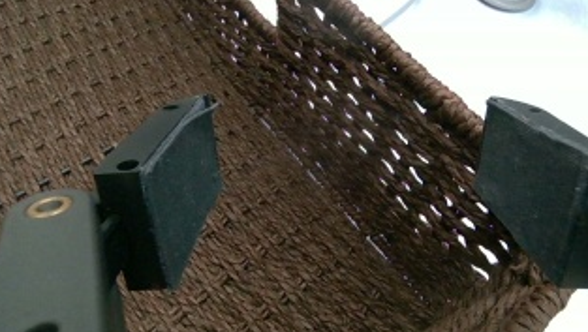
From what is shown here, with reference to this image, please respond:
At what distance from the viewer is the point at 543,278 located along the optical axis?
0.108 m

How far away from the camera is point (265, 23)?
20.9 cm

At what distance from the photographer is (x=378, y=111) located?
156 mm

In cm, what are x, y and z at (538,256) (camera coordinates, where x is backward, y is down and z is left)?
(-8.6, 2.0, -5.4)

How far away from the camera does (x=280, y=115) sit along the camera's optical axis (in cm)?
24.1

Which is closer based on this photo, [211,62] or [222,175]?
[222,175]

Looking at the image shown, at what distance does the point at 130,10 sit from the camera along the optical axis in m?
0.302

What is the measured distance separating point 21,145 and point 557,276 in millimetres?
265

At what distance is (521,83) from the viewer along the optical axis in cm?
29.2

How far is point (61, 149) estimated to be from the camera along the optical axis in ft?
0.789

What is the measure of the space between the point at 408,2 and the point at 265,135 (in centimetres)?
18.3

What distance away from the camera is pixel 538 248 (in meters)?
0.085

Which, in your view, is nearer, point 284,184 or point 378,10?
point 284,184

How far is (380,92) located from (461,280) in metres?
0.086

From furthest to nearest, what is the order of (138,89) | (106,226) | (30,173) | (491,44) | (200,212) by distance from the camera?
1. (491,44)
2. (138,89)
3. (30,173)
4. (200,212)
5. (106,226)

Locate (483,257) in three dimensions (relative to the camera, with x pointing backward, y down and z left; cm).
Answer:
(-14.6, 3.4, -7.1)

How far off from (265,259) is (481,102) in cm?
18.9

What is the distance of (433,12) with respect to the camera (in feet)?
1.081

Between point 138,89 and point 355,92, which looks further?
point 138,89

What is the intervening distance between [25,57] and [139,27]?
0.241 feet

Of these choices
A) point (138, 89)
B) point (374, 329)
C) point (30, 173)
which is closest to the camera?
point (374, 329)

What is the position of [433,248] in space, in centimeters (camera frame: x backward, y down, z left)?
(-17.3, 3.6, -6.0)

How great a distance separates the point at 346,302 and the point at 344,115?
0.095 meters
